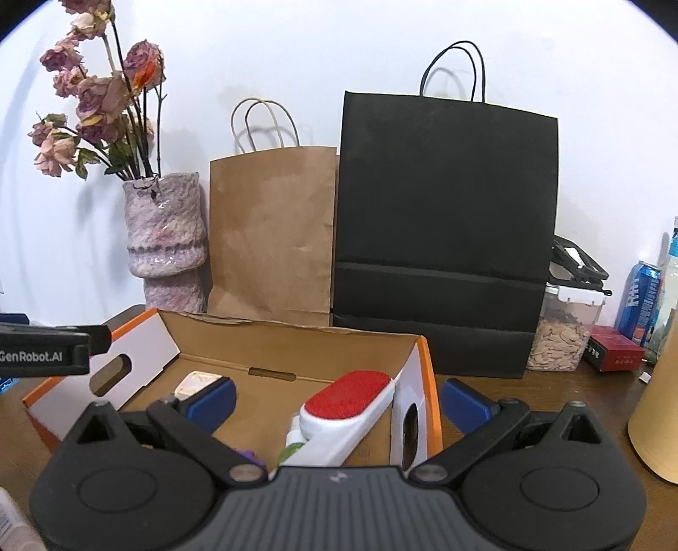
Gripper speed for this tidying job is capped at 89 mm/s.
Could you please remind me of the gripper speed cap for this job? The gripper speed is capped at 89 mm/s.
How far is the black paper bag @ 445,229 from me, looking through this camera? (Unit: mm) 318
From the camera's point of view, which is nearer: point 346,444 or the brown paper bag @ 271,237? point 346,444
Not the pixel distance, the real one: how far is the black paper bag @ 445,229 from the brown paper bag @ 271,237? (Unit: mm) 217
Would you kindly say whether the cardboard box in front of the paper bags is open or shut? Open
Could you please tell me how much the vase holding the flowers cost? The photo can't show its price.
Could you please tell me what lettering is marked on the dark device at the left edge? GenRobot.AI
